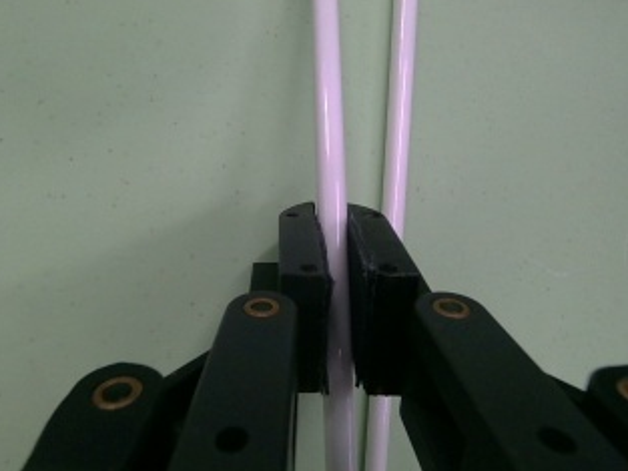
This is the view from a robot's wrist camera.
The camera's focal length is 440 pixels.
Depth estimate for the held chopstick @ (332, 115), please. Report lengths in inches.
4.8 in or so.
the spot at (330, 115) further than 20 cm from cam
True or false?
False
